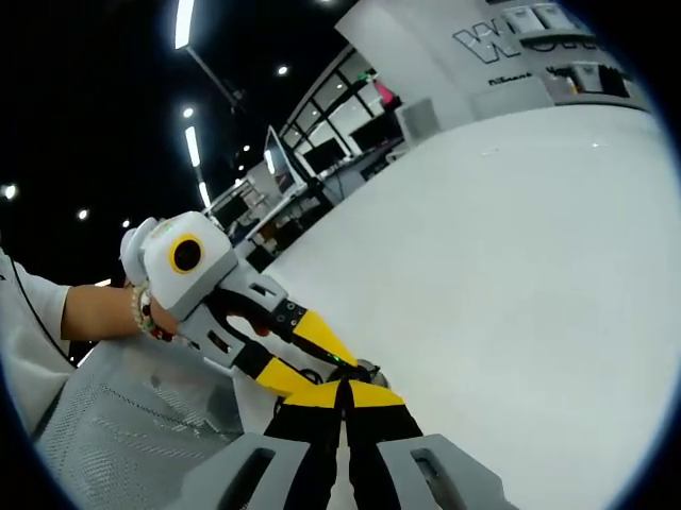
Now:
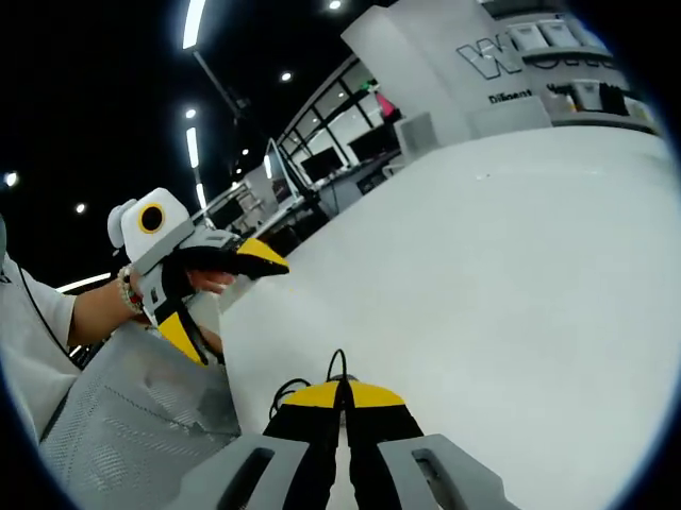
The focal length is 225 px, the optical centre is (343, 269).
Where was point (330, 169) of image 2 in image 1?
[333, 160]
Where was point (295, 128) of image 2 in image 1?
[295, 121]
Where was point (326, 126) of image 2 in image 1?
[326, 119]
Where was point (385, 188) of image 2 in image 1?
[390, 172]
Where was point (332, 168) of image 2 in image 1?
[335, 158]
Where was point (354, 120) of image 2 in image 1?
[355, 111]
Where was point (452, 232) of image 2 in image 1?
[464, 210]
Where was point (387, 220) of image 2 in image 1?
[394, 203]
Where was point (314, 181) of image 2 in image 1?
[317, 172]
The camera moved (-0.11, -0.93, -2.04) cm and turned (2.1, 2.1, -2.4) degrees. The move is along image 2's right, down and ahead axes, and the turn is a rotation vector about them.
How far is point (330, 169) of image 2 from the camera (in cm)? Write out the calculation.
Match in image 1: (333, 160)
Lens distortion: too large to triangulate
Depth by eye ≈ 252.5 cm
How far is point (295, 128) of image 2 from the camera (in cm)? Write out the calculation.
Match in image 1: (295, 121)
Lens distortion: too large to triangulate
Depth by eye ≈ 366.5 cm
